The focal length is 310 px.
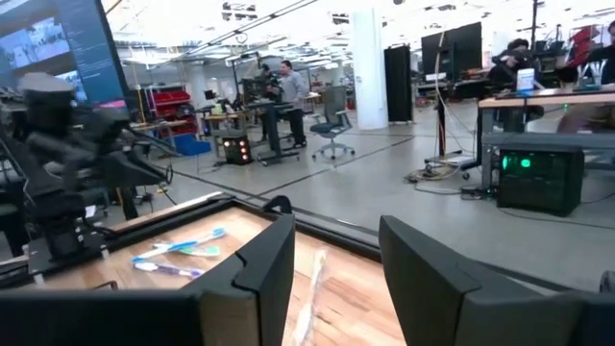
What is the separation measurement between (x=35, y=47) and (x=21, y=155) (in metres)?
0.633

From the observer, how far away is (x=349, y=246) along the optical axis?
54.8cm

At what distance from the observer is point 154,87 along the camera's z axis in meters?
5.321

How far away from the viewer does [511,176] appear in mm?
2468

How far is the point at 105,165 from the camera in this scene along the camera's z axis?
1.521ft

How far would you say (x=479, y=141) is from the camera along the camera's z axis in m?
2.927

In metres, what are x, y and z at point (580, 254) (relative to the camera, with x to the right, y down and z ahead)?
(1.642, 0.482, 1.857)

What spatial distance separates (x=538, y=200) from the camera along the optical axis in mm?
2371

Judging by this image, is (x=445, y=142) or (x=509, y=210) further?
(x=445, y=142)

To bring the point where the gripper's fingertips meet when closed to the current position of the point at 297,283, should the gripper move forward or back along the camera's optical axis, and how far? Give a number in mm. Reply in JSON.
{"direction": "forward", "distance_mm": 365}

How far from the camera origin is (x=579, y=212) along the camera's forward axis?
7.632 ft

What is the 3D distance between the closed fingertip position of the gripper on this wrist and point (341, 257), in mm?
444

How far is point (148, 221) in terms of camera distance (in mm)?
768

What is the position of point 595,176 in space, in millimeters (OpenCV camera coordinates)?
(2700, 22, 2901)

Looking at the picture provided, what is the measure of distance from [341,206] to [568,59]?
88.53 inches

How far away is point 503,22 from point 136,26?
18.790 feet

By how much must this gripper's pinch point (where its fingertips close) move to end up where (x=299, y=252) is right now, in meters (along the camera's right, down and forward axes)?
(-0.026, 0.123, 0.456)

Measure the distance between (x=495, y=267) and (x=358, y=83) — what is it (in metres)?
4.332

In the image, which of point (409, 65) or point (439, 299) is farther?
point (409, 65)

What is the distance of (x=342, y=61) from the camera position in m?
6.017

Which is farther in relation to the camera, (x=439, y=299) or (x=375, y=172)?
(x=375, y=172)

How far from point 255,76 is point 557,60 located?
3.866m

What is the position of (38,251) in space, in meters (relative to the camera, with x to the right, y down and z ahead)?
(-0.558, 0.161, 0.642)

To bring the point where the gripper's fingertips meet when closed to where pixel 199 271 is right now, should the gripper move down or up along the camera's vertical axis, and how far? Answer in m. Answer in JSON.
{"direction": "down", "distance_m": 0.148}

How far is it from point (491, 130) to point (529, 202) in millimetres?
715

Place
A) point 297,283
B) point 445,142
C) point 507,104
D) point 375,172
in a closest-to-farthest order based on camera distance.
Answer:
point 297,283, point 507,104, point 445,142, point 375,172

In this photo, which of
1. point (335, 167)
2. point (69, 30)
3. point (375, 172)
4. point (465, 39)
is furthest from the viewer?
point (335, 167)
